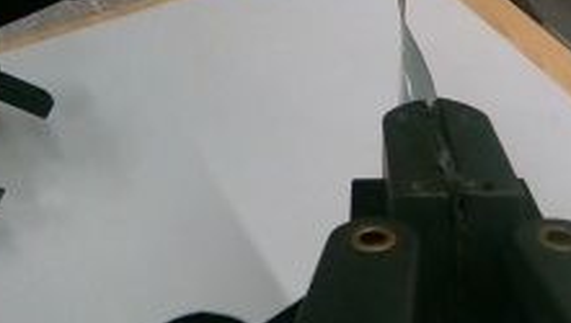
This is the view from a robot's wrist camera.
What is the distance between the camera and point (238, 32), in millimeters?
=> around 532 millimeters
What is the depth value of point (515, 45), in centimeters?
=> around 51.4 centimeters
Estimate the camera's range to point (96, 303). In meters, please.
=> around 0.391 meters
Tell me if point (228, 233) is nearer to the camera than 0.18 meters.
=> no
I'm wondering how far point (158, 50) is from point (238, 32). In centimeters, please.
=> around 7.3 centimeters
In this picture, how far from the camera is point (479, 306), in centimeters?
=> around 7.9 centimeters
